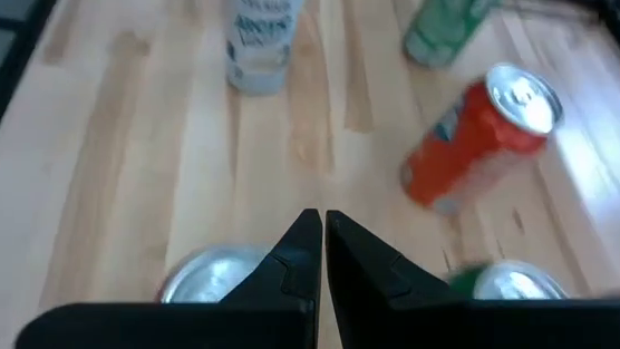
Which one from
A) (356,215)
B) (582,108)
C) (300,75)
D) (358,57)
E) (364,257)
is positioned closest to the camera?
(364,257)

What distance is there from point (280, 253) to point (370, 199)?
9.76 inches

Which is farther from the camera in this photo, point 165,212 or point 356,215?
point 356,215

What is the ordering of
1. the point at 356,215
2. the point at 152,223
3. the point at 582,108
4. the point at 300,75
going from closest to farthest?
the point at 152,223 < the point at 356,215 < the point at 300,75 < the point at 582,108

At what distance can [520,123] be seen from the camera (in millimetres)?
225

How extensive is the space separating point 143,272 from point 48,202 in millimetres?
88

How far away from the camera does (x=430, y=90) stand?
401mm

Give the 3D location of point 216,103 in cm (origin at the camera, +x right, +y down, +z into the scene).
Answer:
(-8.6, -6.6, 33.1)

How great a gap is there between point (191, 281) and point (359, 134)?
0.24 m

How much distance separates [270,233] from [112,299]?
0.12 m

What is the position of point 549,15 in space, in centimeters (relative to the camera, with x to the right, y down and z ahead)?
(35.4, -23.7, 54.1)

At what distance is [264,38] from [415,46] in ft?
0.63

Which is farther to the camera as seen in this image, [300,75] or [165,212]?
[300,75]

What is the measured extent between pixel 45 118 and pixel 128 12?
0.15 meters

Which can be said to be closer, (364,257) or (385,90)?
(364,257)

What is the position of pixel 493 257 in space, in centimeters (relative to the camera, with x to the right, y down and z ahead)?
(15.7, 7.0, 31.6)

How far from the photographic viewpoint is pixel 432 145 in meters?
0.28

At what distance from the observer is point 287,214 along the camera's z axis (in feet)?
0.96

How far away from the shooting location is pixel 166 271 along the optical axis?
0.25 m

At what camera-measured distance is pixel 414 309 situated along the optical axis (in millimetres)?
53

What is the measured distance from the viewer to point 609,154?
0.41m

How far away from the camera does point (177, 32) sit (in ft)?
1.19

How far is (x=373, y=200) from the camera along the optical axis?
317mm
